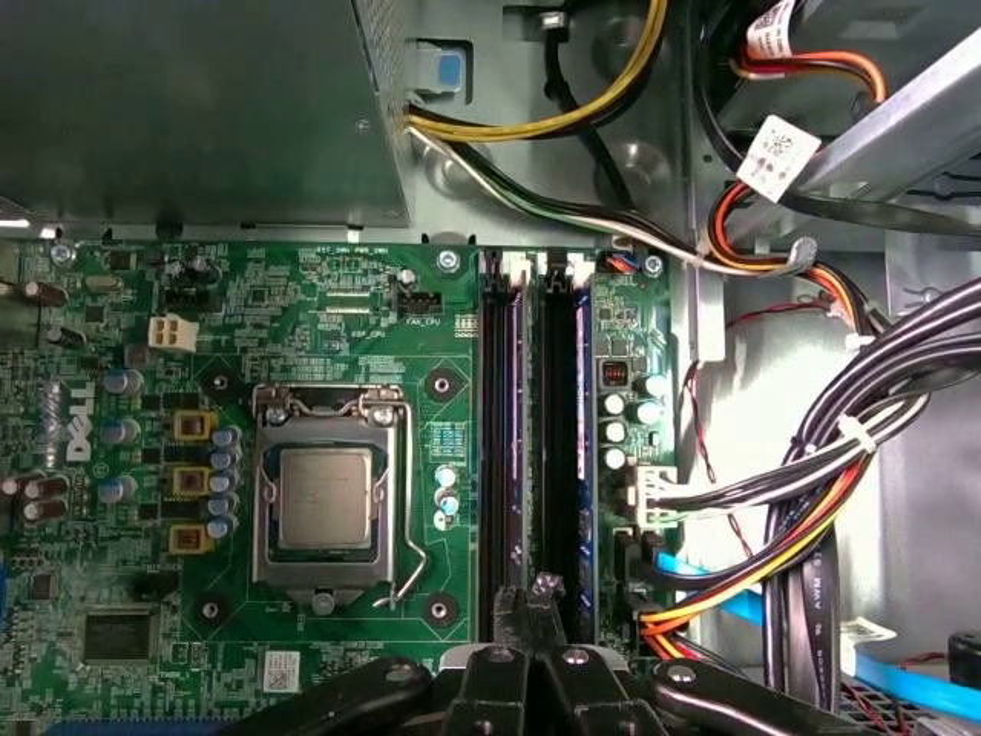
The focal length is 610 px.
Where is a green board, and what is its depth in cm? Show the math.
Location: (304, 313)
Edges: (71, 487), (474, 487)
Apparent size = 474 - 71 = 403 px
Real size: about 13.5 cm
Depth = focal length * real size / apparent size = 610 * 13.5 / 403 = 20.4 cm
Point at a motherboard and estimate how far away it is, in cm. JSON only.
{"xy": [284, 456], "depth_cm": 19.9}
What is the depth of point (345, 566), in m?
0.197
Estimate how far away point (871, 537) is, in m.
0.229
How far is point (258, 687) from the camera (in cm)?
19.7
